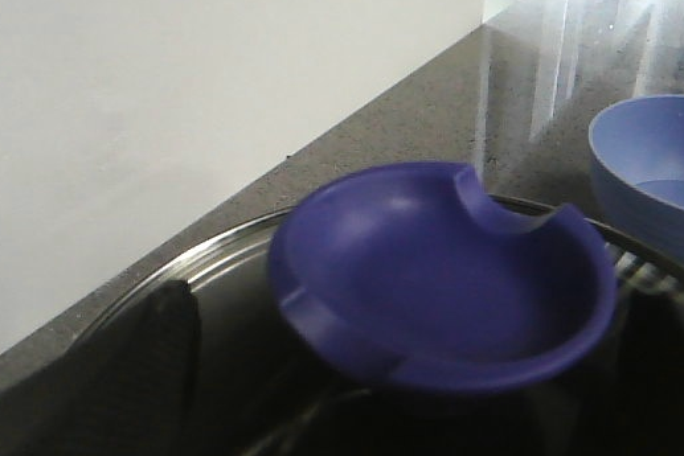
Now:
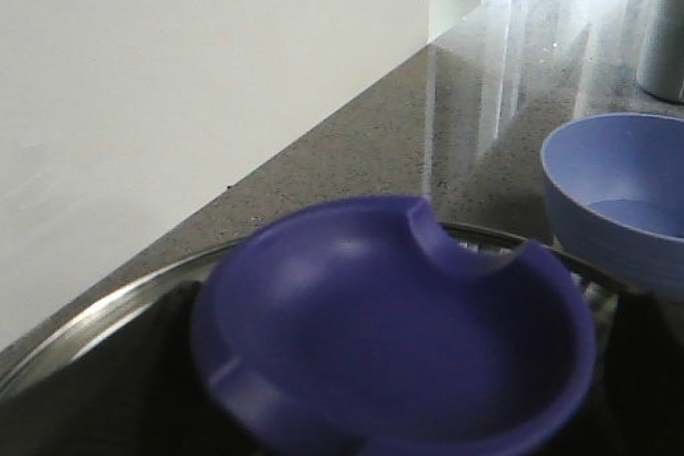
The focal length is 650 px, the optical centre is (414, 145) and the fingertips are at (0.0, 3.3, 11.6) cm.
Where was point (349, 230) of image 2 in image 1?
[402, 191]
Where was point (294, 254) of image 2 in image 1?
[353, 208]
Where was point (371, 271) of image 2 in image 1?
[421, 226]
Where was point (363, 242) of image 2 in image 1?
[414, 201]
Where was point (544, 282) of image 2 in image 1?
[573, 241]
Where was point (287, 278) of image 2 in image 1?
[347, 227]
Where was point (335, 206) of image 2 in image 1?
[388, 170]
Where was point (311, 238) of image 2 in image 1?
[368, 196]
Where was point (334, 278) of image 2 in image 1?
[387, 229]
